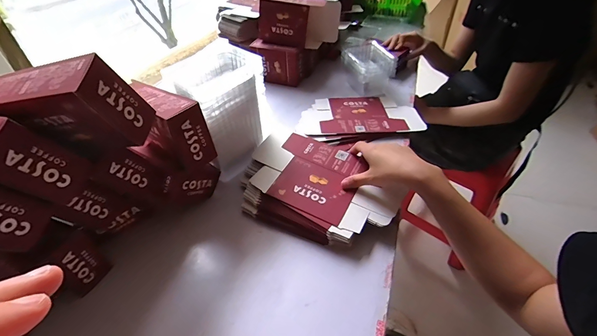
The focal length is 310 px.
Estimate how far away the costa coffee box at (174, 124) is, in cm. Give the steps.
Opposite edges: (132, 80), (214, 159)
Physical size ≈ 16.3 cm
Size in the image = √((214 − 132)² + (159 − 80)²) = 114 px
Distance from the camera = focal length × physical size ÷ size in the image = 310 × 16.3 ÷ 114 = 44.3 cm
